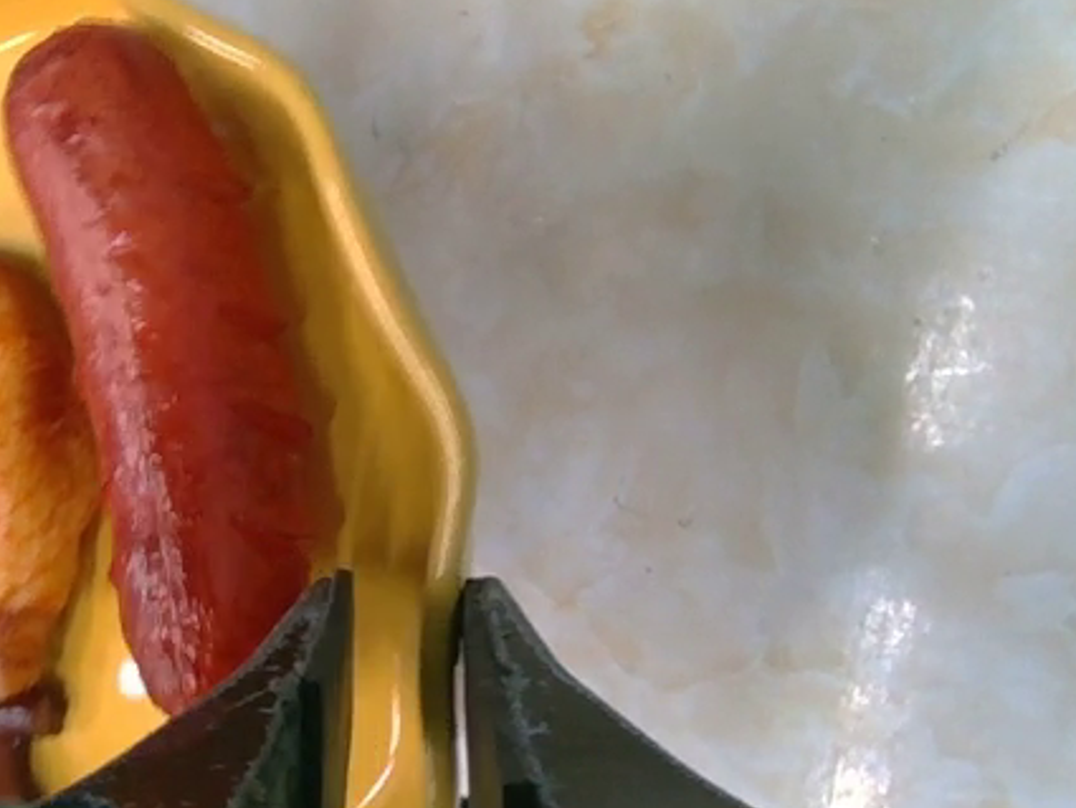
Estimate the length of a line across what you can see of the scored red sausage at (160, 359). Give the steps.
Physical size ≈ 2.9 cm
Opposite edges: (80, 379), (292, 329)
Size in pixels = sqrt((292 - 80)^2 + (379 - 329)^2) = 218 px
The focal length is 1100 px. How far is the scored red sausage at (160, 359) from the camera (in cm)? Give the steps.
Distance from the camera = focal length * physical size / size in pixels = 1100 * 2.9 / 218 = 14.6 cm
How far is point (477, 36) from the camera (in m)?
0.289
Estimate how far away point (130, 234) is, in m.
0.140
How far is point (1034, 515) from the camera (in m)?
0.224
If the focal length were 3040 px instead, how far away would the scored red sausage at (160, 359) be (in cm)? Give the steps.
Distance from the camera = focal length * physical size / size in pixels = 3040 * 2.9 / 218 = 40.4 cm
